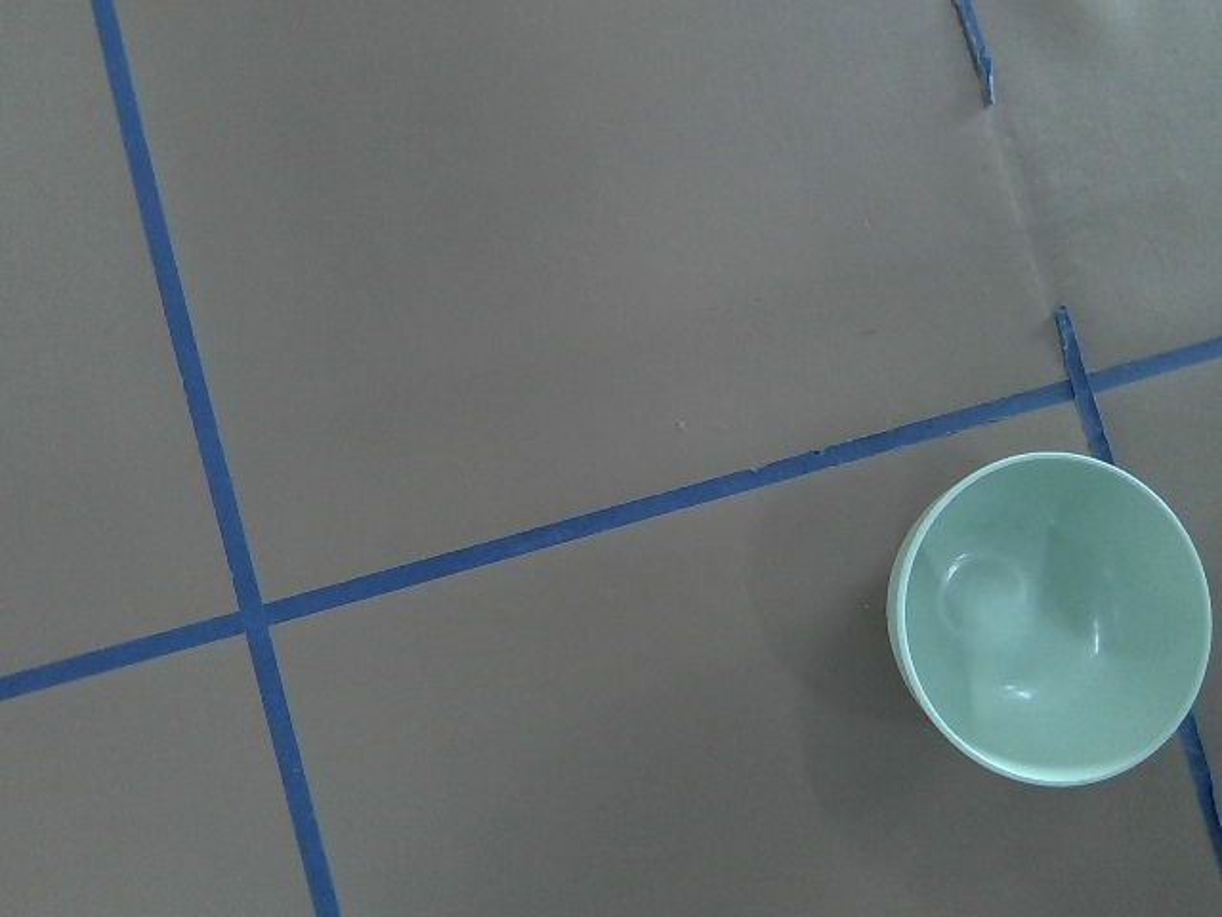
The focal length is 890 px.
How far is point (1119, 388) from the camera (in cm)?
43.2
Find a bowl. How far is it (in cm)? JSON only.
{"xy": [1051, 621], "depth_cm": 41.1}
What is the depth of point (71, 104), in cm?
40.5
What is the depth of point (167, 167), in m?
0.406
